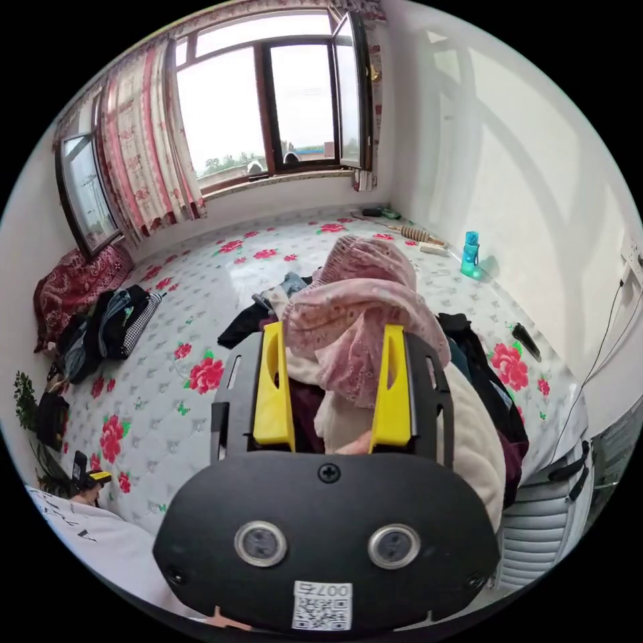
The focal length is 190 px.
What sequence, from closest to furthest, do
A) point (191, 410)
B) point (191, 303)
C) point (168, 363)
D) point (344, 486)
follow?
point (344, 486), point (191, 410), point (168, 363), point (191, 303)

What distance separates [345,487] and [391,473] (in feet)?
0.046

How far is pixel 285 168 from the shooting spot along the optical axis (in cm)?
140.3

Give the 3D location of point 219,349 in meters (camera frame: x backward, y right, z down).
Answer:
(-0.652, -0.398, 0.083)

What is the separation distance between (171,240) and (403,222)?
2.247 metres

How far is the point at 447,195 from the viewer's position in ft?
3.030

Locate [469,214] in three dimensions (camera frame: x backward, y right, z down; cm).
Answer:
(-82.4, 91.2, -70.7)

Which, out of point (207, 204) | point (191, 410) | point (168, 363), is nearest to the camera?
point (191, 410)

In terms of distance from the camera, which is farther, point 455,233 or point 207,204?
point 207,204

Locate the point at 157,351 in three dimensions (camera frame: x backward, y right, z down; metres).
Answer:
(-0.654, -0.754, 0.105)

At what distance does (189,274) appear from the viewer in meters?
1.076

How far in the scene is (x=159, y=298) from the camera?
35.15 inches

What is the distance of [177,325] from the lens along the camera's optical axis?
755mm

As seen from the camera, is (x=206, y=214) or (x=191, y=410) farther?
(x=206, y=214)

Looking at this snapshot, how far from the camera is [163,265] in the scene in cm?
126.9

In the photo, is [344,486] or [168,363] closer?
[344,486]

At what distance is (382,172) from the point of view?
53.82 inches

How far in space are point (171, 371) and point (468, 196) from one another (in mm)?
1789

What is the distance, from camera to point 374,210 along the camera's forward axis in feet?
5.184

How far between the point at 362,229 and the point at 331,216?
16.72 inches

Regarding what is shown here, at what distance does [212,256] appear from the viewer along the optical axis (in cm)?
120.2

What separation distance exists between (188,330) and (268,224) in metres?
1.286

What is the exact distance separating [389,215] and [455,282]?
106.2cm
